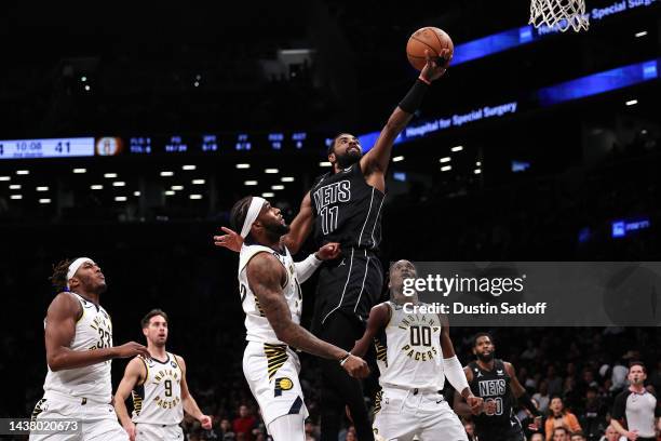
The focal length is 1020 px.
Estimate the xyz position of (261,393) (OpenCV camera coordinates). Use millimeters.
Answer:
(-442, 1117, 6578)

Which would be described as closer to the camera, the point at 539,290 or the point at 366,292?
the point at 366,292

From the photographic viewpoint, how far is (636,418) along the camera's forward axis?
13266 mm

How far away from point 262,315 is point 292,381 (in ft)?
1.55

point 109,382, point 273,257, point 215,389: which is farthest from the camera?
point 215,389

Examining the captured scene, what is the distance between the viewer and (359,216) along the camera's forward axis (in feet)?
24.4

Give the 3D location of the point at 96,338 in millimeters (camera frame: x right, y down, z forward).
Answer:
(-1848, 935, 8070)

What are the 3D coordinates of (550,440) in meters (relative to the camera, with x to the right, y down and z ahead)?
(3.12, 3.12, 14.50)

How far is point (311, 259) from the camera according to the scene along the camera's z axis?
24.8 feet

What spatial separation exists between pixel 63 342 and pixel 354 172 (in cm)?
258

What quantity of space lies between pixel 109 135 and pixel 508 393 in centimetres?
2395

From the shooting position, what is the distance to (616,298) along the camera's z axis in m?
19.4

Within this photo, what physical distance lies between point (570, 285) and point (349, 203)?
1366 centimetres

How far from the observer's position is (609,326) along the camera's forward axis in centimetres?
2012

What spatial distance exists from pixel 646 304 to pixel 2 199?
25.0 meters

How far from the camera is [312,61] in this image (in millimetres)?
36312

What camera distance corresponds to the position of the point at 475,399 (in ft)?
29.8

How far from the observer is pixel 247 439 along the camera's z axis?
18688 mm

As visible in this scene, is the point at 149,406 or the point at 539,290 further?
the point at 539,290

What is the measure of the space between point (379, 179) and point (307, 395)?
1422 centimetres

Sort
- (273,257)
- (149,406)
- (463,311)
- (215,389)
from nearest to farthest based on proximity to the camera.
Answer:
(273,257) → (149,406) → (463,311) → (215,389)

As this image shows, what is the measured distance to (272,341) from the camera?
6.65 metres

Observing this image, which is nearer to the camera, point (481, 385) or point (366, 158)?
point (366, 158)
